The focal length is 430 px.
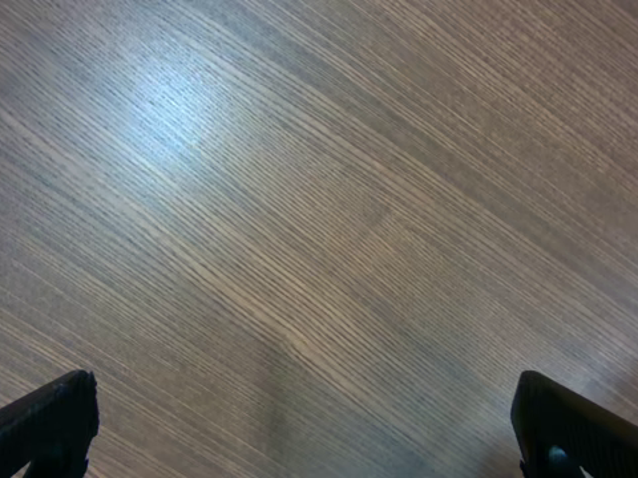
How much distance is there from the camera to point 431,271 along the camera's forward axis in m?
0.25

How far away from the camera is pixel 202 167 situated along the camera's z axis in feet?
0.78

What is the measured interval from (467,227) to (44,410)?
22.6cm

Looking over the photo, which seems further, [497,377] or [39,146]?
[497,377]

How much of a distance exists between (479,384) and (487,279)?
0.06m

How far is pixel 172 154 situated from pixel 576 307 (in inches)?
9.92

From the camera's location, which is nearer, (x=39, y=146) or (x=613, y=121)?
(x=39, y=146)

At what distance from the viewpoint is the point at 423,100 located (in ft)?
0.81

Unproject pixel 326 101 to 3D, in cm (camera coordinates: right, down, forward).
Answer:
(0.4, -7.7, 24.3)

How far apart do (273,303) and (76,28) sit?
185mm

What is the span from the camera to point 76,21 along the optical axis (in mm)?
230

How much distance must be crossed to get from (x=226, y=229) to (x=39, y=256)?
0.10m

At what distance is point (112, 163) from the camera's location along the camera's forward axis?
234 millimetres

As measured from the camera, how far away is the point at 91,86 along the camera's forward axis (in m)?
0.23

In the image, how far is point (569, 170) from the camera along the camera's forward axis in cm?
25.6

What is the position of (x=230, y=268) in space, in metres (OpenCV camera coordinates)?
(-0.050, 0.017, 0.242)

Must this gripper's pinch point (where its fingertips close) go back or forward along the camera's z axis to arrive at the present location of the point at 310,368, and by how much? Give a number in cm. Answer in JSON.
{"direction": "forward", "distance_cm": 15.3}

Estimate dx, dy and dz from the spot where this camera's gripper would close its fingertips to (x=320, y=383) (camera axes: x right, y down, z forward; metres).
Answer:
(0.004, 0.049, 0.154)

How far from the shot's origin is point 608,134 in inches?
10.12

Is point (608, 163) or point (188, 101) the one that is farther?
point (608, 163)

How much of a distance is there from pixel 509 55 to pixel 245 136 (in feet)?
0.52

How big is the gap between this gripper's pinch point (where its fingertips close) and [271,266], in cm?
15.2

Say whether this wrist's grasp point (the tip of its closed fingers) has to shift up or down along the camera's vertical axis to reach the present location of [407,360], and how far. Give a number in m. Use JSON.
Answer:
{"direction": "down", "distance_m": 0.037}

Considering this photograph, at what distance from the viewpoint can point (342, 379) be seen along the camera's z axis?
25.0 centimetres

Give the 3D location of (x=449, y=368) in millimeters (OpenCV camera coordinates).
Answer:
(77, 76, 255)
